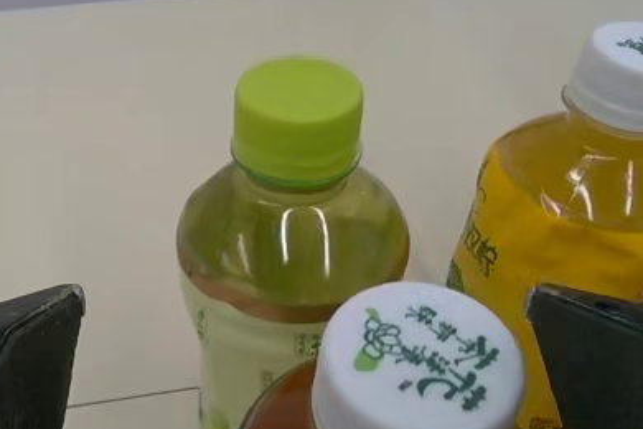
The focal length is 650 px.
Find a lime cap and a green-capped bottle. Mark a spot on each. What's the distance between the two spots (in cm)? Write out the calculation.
Lime cap: at (300, 103), depth ≈ 14.1 cm
Green-capped bottle: at (292, 230), depth ≈ 15.4 cm
Offset in the image plane ≈ 2.7 cm
Depth offset = 15.4 − 14.1 = 1.3 cm
Straight-line distance = √(offset in the image plane² + depth offset²) = √(2.7² + 1.3²) = 3.0 cm
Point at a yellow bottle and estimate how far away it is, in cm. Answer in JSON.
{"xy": [589, 205], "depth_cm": 16.4}
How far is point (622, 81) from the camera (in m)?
0.151
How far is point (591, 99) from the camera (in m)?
0.158
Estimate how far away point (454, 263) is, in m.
0.212
